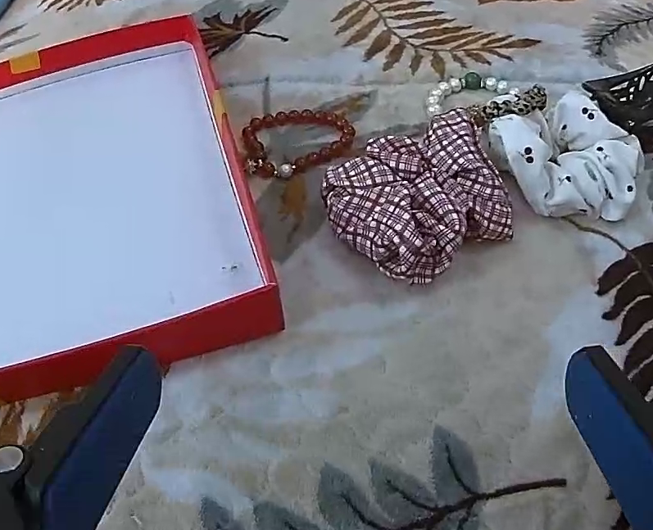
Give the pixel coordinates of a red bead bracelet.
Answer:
(299, 142)

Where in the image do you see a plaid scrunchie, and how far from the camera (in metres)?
(416, 198), 0.208 metres

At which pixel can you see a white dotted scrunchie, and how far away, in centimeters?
(573, 158), 23.2 centimeters

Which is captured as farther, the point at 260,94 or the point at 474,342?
the point at 260,94

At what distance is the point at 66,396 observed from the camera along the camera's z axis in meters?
0.178

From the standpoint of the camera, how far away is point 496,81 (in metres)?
0.305

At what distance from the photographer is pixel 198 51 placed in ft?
0.995

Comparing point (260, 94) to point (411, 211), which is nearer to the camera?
point (411, 211)

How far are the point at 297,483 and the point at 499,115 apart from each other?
0.643ft

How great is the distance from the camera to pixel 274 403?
18.0 centimetres

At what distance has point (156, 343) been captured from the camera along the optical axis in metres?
0.175

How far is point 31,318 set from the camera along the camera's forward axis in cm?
20.0

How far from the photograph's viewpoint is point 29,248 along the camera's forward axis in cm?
22.4

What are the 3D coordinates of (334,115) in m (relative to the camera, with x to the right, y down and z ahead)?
(0.004, -0.089, 0.291)

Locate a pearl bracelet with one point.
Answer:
[460,84]

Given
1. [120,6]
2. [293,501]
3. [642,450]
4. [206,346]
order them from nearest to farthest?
[642,450] < [293,501] < [206,346] < [120,6]

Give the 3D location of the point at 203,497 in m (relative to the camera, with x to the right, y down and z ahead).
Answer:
(-0.043, 0.080, 0.157)

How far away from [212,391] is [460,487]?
9.5 cm

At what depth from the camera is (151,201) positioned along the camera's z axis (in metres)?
0.243

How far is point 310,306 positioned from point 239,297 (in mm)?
43

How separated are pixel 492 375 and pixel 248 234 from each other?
12.0 cm
